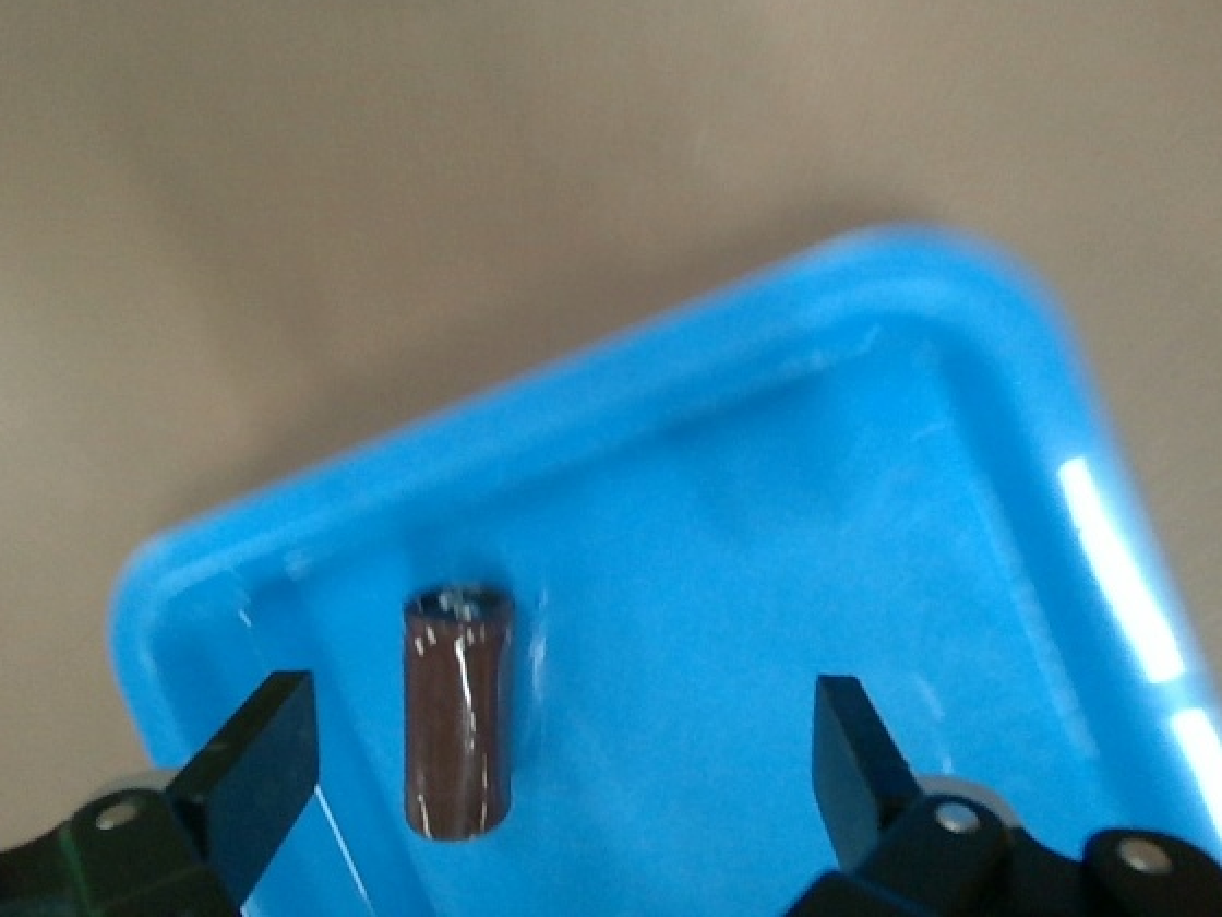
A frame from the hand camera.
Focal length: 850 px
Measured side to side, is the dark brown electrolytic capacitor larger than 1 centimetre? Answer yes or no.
yes
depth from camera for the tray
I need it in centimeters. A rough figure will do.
roughly 21 centimetres
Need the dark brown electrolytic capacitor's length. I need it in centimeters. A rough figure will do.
roughly 6 centimetres
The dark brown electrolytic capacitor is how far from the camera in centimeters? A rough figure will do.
roughly 21 centimetres
